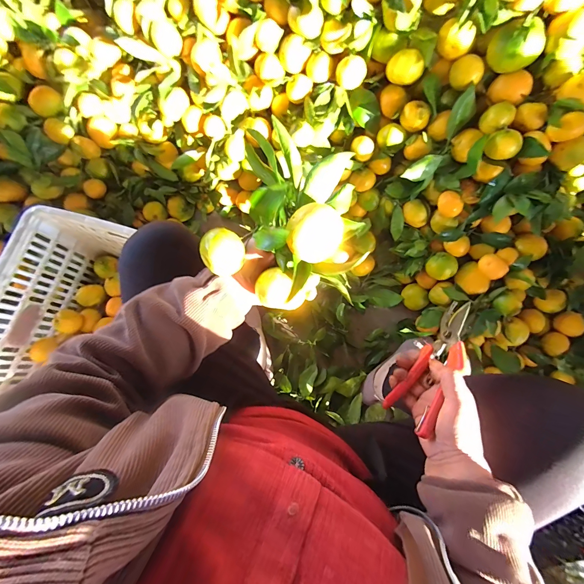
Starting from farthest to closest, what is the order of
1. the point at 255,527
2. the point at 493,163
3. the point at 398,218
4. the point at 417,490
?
the point at 398,218 → the point at 493,163 → the point at 417,490 → the point at 255,527

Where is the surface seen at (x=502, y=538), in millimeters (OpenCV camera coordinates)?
(191, 224, 271)

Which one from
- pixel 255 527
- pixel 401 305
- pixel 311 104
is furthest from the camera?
pixel 401 305

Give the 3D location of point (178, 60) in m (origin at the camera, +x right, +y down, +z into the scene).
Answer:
(-0.247, -0.501, 0.649)

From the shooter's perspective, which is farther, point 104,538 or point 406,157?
point 406,157

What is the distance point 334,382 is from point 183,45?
32.41 inches

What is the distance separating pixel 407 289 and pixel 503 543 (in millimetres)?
575

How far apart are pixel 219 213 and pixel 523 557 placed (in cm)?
87.5

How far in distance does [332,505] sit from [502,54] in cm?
69.8

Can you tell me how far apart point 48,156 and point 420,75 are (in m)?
0.872

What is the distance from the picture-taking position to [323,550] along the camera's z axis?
0.184m

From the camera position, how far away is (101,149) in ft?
2.542

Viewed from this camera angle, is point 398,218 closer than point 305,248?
No

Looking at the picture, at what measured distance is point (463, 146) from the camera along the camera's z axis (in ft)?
1.886

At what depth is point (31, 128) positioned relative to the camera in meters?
0.725

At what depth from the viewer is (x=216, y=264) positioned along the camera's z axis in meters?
0.329

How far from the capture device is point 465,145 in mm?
571

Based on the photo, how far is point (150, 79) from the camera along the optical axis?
67.2cm

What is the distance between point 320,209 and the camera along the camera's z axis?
296 mm

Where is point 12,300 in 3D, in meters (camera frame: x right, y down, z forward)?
(-0.575, 0.018, 0.614)

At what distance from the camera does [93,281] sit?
0.797 metres

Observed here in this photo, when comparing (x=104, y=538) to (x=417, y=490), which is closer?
(x=104, y=538)
